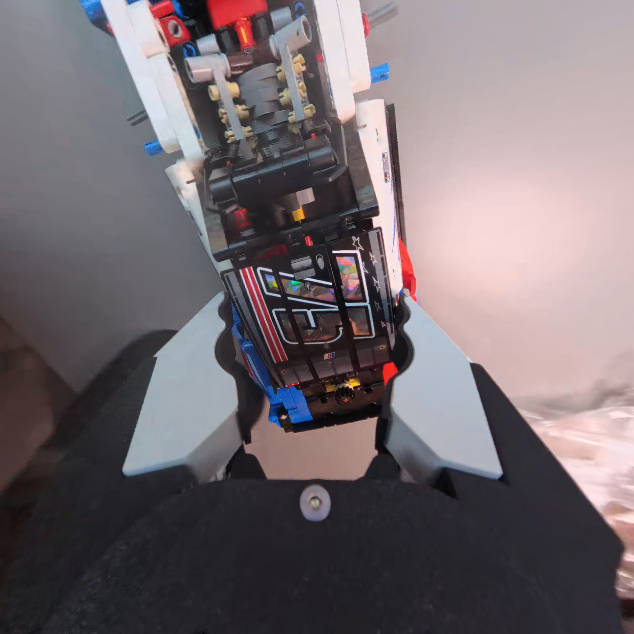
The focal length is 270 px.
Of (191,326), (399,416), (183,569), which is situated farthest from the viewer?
(191,326)

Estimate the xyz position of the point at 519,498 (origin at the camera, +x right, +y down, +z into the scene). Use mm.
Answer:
(41, 37, 54)

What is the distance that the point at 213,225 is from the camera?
0.347 ft

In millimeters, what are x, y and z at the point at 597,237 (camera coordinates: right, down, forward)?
(197, -56, 187)

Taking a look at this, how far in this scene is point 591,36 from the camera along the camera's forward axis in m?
0.134

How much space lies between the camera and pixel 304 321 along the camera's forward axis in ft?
0.386

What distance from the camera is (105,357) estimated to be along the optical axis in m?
0.220

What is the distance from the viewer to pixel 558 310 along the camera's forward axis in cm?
21.6

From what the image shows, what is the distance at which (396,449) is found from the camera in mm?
73

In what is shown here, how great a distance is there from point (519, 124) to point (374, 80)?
103mm

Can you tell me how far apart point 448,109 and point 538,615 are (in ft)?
0.642

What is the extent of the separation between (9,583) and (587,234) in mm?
419

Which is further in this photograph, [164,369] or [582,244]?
[582,244]

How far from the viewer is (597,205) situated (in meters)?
0.176

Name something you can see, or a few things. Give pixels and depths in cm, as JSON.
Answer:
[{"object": "engine block", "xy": [264, 95], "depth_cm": 10.2}]

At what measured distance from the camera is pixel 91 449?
2.44 inches

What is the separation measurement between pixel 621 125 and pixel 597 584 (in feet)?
0.758

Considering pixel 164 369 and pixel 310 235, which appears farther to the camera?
pixel 310 235
